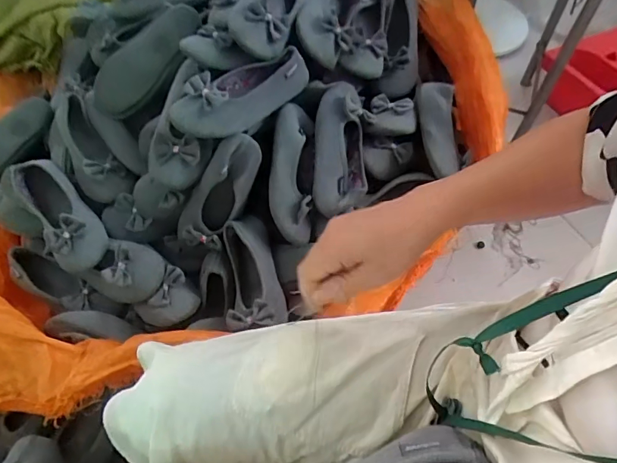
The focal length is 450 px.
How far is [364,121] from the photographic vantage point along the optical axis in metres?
0.788

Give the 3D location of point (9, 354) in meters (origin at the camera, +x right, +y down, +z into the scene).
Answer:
(-0.461, 0.190, 0.687)

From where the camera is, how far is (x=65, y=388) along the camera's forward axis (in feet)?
2.010

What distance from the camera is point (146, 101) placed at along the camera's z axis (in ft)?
2.990

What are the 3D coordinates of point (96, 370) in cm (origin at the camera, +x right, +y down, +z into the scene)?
(-29.4, 19.3, 61.9)

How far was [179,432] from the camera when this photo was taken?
0.388 m

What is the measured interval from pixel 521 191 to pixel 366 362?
0.206 metres

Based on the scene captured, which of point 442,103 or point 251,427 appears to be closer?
point 251,427

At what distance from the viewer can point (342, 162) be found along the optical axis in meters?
0.752

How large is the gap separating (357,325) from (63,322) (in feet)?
1.772

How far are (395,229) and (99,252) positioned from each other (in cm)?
58.2

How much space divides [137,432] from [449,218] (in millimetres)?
346

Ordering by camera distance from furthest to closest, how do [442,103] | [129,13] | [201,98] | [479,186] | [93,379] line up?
[129,13]
[442,103]
[201,98]
[93,379]
[479,186]

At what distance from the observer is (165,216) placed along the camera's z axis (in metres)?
0.802

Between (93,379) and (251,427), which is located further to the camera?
(93,379)

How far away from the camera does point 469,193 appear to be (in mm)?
374

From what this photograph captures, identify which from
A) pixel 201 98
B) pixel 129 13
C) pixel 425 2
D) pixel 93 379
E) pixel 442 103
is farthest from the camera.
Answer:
pixel 129 13

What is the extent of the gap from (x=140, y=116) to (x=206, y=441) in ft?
2.355

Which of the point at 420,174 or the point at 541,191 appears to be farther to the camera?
the point at 420,174

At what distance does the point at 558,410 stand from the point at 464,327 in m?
0.187

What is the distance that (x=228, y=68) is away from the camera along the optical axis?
2.503ft

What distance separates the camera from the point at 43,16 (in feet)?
3.849

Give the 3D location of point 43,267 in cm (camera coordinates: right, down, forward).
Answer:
(-50.3, 6.8, 84.6)
